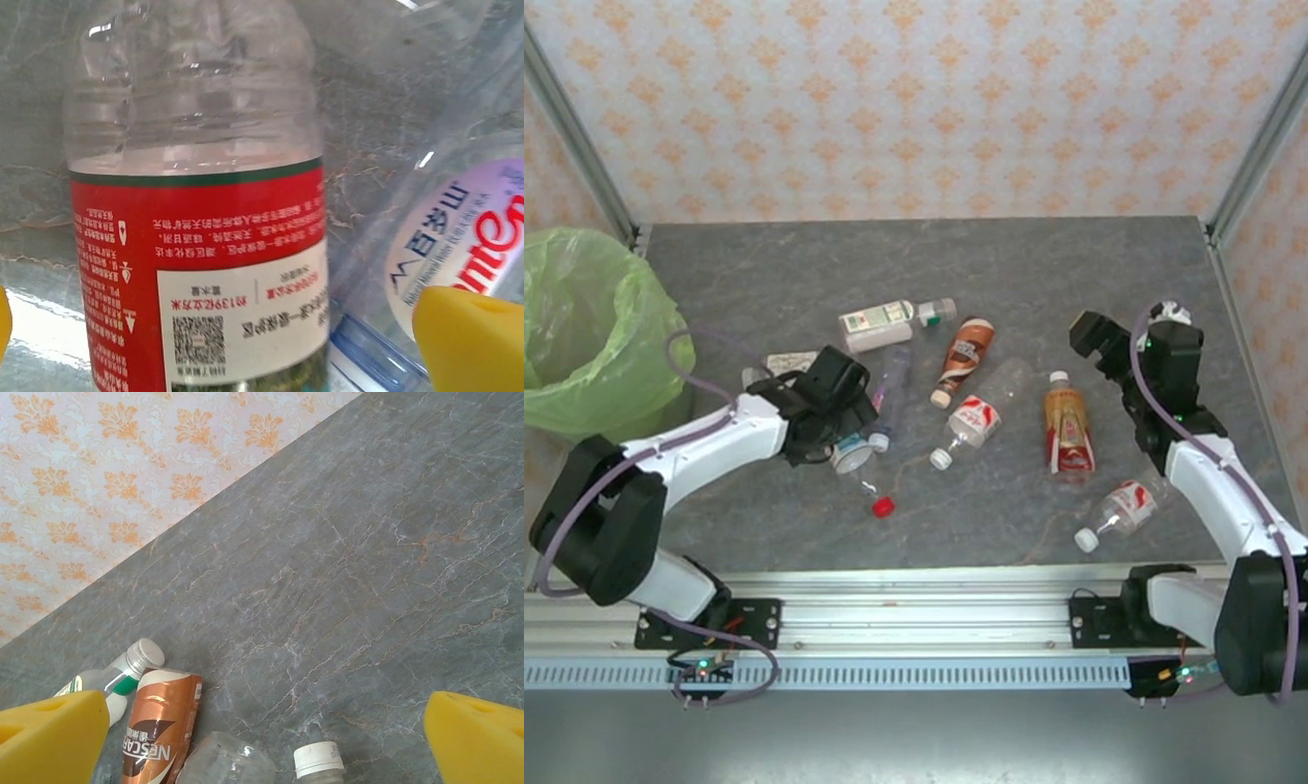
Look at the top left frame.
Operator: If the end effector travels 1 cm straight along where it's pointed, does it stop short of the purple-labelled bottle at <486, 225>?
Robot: yes
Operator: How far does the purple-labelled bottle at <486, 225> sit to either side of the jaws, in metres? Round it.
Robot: 0.08 m to the right
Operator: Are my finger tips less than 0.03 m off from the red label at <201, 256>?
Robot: yes
